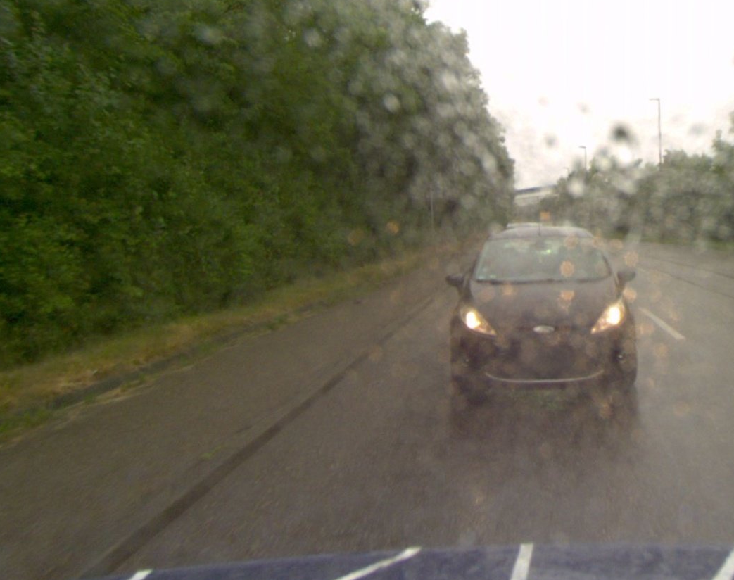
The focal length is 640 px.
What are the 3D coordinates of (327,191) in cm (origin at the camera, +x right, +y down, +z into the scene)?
(-98, -305, 2042)

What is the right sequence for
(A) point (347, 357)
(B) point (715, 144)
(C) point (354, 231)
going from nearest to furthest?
1. (A) point (347, 357)
2. (C) point (354, 231)
3. (B) point (715, 144)

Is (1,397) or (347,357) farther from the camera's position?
(347,357)

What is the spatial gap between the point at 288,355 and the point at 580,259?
161 inches

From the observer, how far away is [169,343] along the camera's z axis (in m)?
9.51

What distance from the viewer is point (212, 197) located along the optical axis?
492 inches

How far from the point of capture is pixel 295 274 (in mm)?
15620

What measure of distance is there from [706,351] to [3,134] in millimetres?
8302

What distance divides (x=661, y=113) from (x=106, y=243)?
133 feet

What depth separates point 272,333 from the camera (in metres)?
11.0

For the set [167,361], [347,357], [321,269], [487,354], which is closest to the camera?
[487,354]

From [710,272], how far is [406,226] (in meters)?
12.6

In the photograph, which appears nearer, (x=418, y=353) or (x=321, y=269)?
(x=418, y=353)

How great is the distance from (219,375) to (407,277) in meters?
12.3

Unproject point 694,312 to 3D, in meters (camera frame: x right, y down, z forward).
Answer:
(5.56, 0.44, 9.99)

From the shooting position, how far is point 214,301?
11589 mm

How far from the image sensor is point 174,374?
28.2 feet

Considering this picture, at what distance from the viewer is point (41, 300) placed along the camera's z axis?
766 cm

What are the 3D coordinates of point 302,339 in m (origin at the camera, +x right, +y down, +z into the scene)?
(-0.79, 0.69, 10.04)

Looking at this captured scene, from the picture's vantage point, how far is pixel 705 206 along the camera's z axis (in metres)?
35.7

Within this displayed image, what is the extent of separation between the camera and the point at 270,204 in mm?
13835

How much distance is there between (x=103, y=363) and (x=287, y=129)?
1044 cm

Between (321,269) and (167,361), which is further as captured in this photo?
(321,269)
